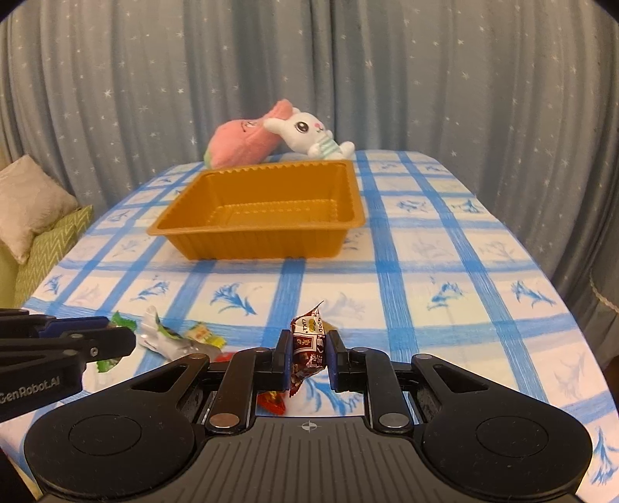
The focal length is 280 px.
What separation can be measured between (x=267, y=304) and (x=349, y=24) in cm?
77.2

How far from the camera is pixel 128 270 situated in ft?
1.204

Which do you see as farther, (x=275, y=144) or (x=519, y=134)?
(x=519, y=134)

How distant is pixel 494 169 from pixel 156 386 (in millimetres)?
1072

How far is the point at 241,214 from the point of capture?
1.530 ft

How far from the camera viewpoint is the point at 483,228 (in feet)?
1.290

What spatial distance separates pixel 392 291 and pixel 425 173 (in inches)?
16.24

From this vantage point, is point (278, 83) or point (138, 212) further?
point (278, 83)

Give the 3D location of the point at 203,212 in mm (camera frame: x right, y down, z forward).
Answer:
(-173, -92, 450)

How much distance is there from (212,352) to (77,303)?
0.892 feet

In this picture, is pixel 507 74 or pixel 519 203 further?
pixel 519 203

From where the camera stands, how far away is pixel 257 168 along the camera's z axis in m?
0.463

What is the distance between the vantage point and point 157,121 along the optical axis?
774mm

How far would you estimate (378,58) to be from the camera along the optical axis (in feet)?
2.026

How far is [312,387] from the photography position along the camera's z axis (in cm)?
21.7

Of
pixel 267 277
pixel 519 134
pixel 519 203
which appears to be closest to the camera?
pixel 267 277

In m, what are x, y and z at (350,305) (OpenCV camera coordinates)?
(0.042, 0.038, 0.291)

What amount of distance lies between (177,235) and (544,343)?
0.437 metres

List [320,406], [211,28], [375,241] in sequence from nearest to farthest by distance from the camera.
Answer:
[320,406] < [375,241] < [211,28]

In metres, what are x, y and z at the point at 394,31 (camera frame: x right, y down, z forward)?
(0.244, -0.674, 0.592)

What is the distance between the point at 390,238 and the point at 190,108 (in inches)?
29.37

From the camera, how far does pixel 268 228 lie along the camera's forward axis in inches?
12.26

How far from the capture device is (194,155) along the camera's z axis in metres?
0.833
